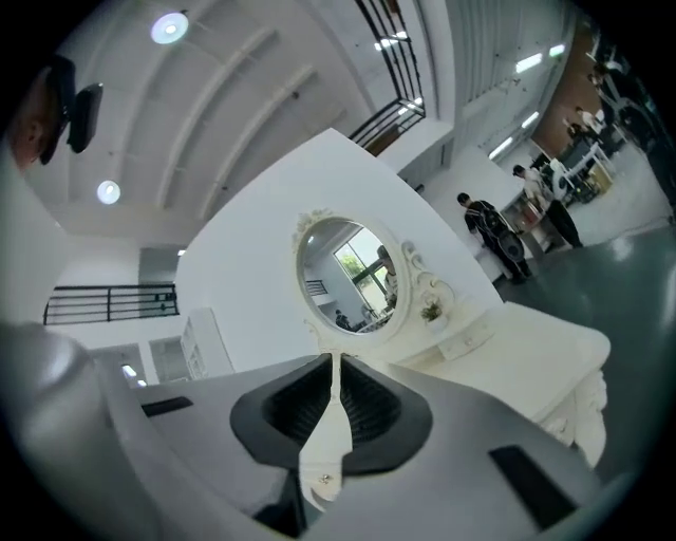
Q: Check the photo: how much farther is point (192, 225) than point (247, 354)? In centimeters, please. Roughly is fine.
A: 289 centimeters
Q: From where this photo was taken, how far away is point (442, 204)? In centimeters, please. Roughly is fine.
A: 273 centimeters
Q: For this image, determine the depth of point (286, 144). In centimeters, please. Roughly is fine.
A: 403 centimeters
